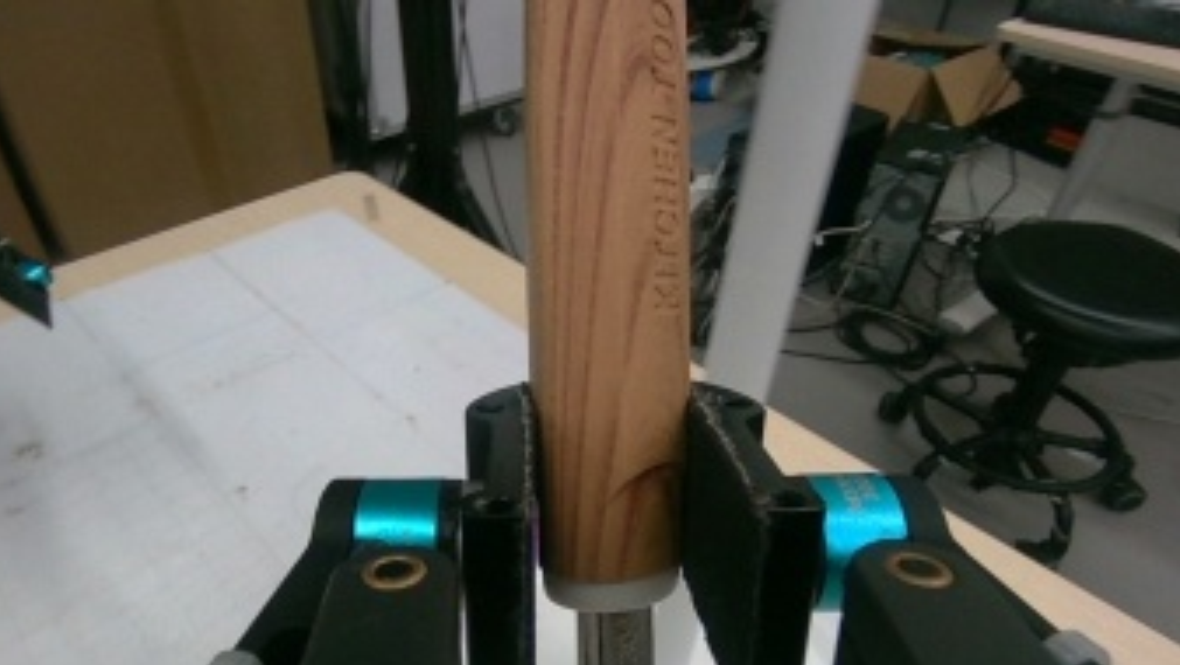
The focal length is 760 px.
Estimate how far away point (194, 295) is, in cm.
64.4
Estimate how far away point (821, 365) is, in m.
1.66
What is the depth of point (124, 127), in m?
1.72
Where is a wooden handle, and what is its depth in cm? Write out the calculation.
Position in the image: (607, 78)
Edges: (530, 292), (688, 292)
Apparent size = 688 - 530 = 158 px
Real size ≈ 1.9 cm
Distance = focal length × real size / apparent size = 760 × 1.9 / 158 = 9.1 cm
